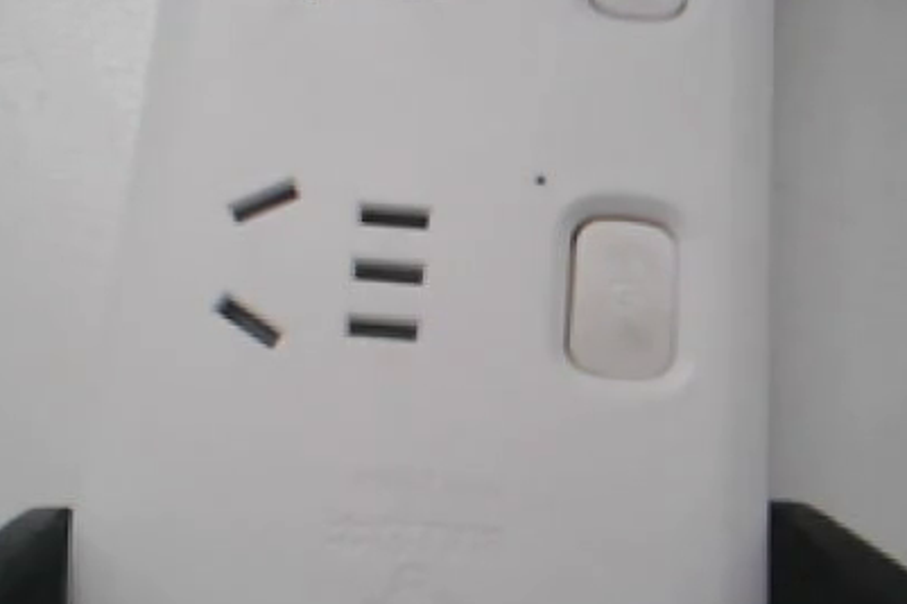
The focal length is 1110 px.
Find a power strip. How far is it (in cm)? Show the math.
Pixel: (424, 514)
Edges: (111, 311), (762, 320)
Size in pixels = sqrt((762 - 111)^2 + (320 - 311)^2) = 651 px
Actual size ≈ 6.9 cm
Depth = focal length * actual size / size in pixels = 1110 * 6.9 / 651 = 11.8 cm
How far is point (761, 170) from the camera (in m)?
0.124
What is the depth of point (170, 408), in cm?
11.3
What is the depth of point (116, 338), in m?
0.117
